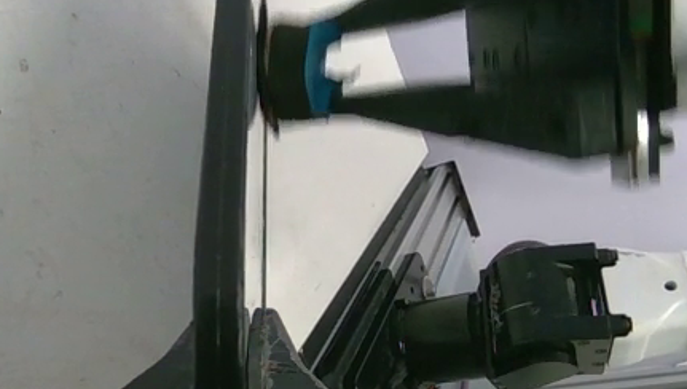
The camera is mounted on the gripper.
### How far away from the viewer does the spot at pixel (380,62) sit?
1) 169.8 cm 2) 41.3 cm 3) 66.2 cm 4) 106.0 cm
3

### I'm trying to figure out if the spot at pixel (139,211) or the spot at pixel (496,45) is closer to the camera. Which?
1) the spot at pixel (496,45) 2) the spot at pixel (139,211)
1

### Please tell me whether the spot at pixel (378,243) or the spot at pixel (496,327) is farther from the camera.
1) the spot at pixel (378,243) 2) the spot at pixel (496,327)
1

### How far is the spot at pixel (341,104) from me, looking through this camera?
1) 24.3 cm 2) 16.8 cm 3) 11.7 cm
1

